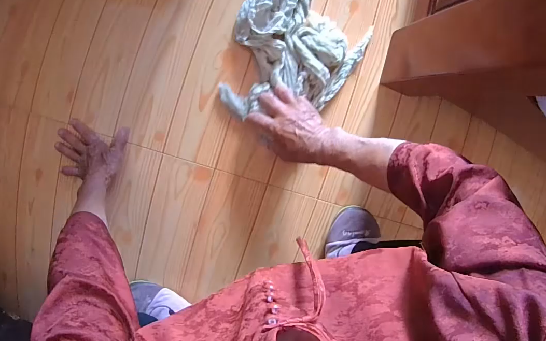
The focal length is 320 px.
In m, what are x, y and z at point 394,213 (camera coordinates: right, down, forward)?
(0.260, 0.091, 0.642)

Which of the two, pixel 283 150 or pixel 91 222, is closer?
pixel 91 222

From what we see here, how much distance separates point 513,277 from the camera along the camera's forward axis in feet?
0.57

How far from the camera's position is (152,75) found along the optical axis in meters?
0.52

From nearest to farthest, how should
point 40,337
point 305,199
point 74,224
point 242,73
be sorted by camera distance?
1. point 40,337
2. point 74,224
3. point 242,73
4. point 305,199

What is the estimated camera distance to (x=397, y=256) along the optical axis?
290 mm

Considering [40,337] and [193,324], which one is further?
[193,324]

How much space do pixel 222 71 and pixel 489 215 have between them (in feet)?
1.53

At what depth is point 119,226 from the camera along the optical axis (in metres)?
0.56

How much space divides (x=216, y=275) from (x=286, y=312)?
38.9cm

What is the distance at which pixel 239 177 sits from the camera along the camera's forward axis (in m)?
0.58

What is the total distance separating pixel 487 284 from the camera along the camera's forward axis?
0.16m

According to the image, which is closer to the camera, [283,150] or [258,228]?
[283,150]

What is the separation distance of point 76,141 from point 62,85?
0.12 metres

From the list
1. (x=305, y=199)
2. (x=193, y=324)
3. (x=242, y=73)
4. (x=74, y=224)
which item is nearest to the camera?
(x=193, y=324)

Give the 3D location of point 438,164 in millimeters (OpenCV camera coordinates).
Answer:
(185, -6, 321)

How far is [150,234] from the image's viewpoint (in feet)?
1.87

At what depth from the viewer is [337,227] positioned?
58.4 centimetres

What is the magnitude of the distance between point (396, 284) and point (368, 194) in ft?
1.21

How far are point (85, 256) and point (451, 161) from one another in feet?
1.42

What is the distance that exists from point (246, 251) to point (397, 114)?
406 mm

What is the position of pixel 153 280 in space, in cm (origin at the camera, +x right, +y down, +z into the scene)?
(-24.0, 22.3, 58.5)

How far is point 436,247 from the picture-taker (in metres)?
0.27
